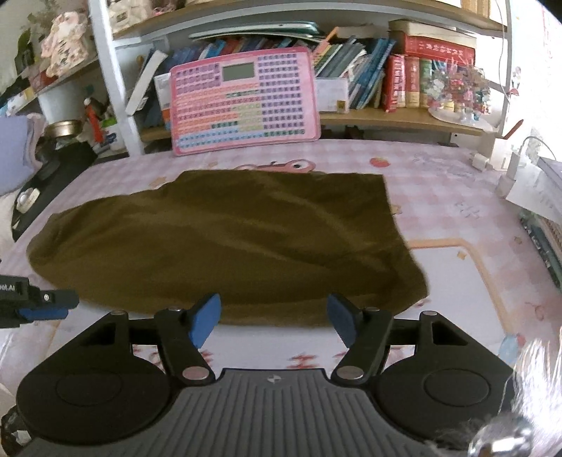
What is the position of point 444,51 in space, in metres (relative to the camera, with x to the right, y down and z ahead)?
(0.409, -0.433, 0.405)

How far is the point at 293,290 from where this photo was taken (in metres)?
0.226

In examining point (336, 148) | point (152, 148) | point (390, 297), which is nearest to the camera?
point (390, 297)

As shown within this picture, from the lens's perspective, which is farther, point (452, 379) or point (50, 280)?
point (50, 280)

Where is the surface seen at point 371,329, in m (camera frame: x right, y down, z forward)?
(0.032, 0.030, 0.076)

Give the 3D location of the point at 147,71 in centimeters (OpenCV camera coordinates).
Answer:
(-27.8, -36.3, 45.7)

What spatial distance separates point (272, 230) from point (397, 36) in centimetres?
58.8

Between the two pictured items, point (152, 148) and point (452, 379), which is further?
point (152, 148)

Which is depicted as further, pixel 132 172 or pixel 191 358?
pixel 132 172

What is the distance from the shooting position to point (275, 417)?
0.043m

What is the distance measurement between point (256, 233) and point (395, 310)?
0.164 m

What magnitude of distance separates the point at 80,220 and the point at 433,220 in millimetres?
496

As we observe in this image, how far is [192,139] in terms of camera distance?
20.30 inches

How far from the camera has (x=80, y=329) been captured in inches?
8.79

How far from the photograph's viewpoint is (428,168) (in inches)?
15.56

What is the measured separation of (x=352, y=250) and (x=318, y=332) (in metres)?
0.084

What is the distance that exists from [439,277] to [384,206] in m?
0.105

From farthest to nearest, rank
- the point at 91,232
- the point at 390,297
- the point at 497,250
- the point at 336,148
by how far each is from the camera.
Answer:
the point at 336,148 → the point at 91,232 → the point at 497,250 → the point at 390,297

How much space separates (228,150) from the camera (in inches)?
20.28

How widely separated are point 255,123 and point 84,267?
16.11 inches

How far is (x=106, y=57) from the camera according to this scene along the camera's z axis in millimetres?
412

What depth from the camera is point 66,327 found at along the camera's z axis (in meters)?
0.225

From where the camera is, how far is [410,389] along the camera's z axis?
0.046 meters
